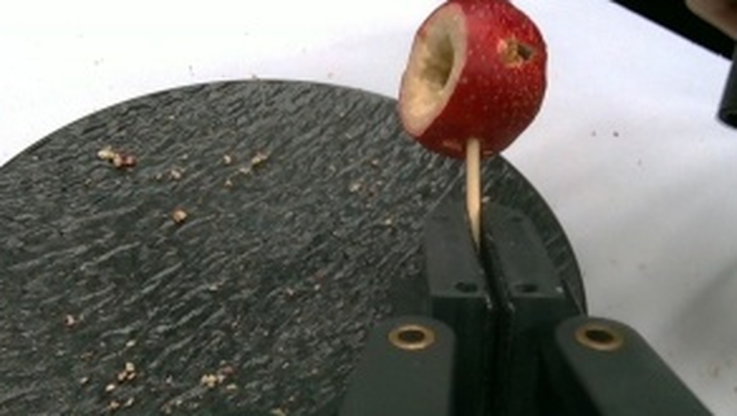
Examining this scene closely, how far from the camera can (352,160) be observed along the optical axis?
0.805ft

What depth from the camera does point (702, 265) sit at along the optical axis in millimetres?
236

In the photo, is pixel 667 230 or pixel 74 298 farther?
pixel 667 230

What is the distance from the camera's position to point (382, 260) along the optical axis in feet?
0.677

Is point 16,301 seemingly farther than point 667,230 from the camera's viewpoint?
No

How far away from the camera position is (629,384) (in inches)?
2.33

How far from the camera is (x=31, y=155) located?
0.210m

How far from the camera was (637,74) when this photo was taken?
37.5cm

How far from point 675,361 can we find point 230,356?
0.160 m

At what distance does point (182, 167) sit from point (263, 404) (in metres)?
0.110

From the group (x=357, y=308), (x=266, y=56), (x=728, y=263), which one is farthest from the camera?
(x=266, y=56)

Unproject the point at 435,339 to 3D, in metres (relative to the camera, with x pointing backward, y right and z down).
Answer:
(-0.071, 0.009, 0.017)

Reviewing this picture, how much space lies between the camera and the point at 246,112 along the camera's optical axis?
254mm

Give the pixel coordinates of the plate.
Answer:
(132, 296)

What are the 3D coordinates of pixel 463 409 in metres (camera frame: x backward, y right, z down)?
(-0.078, 0.014, 0.029)

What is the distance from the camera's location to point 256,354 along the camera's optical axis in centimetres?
17.3

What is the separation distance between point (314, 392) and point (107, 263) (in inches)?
3.29

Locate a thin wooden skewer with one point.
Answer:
[470,175]

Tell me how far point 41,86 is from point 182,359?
0.601ft
